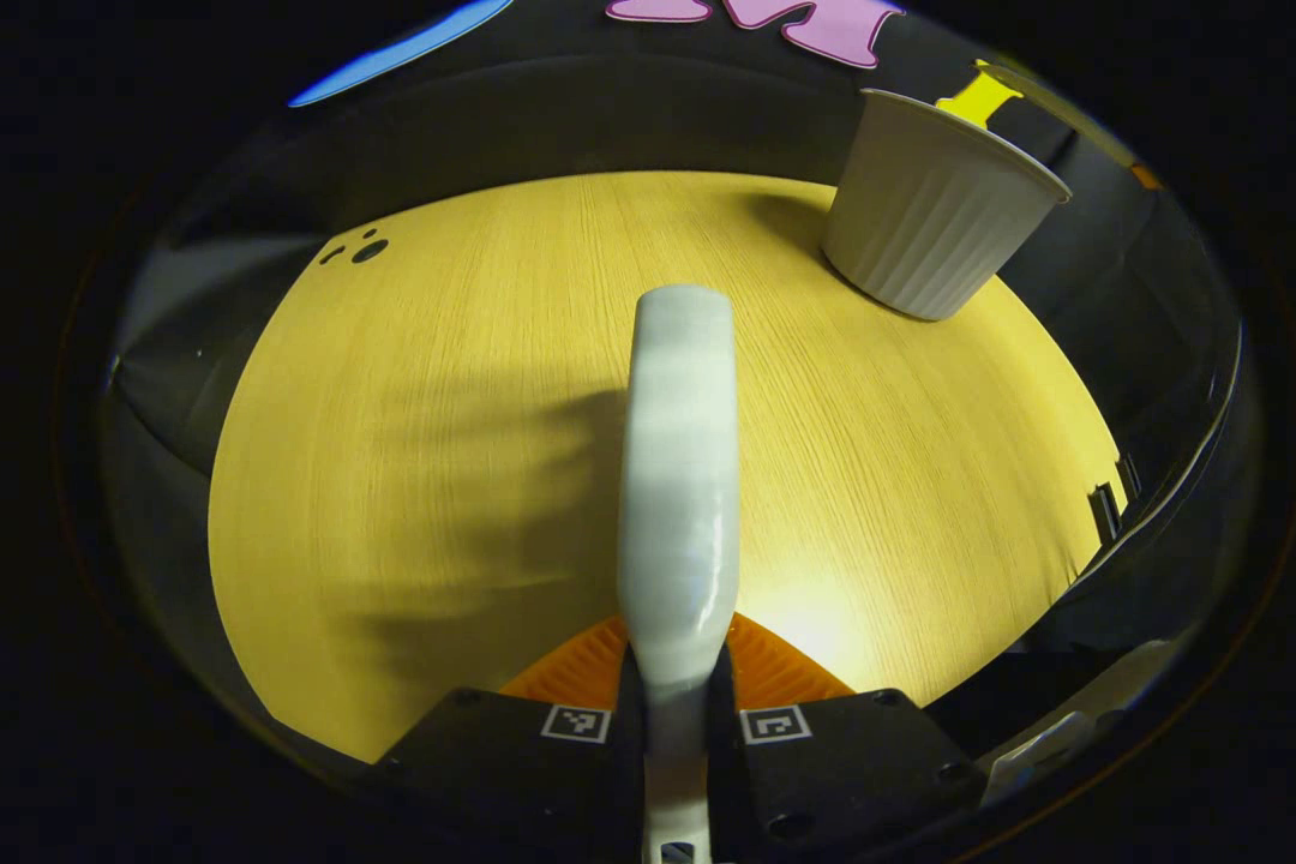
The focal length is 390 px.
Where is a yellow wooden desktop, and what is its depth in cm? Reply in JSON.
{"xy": [420, 455], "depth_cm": 19.8}
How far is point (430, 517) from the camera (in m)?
0.183
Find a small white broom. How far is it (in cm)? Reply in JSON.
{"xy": [679, 468], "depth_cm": 10.6}
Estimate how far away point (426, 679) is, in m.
0.141
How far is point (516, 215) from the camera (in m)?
0.318
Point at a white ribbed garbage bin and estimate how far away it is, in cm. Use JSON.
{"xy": [935, 207], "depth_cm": 18.5}
